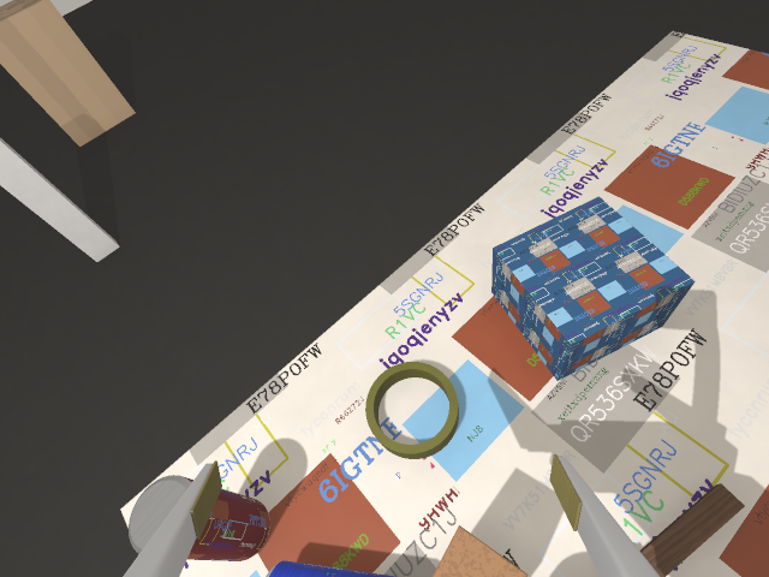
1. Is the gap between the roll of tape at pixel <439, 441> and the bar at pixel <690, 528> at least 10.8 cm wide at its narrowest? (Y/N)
Y
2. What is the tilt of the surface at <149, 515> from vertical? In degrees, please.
90
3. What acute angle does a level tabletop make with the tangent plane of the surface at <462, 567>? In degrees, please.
0
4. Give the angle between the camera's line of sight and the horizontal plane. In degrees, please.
55
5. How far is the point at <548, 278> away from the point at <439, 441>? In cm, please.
18.4
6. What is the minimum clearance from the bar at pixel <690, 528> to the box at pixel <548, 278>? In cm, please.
13.4
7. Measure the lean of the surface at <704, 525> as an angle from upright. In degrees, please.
90
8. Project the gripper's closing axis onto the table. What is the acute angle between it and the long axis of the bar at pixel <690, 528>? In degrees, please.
31
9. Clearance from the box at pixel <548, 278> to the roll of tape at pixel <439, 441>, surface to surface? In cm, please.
9.7
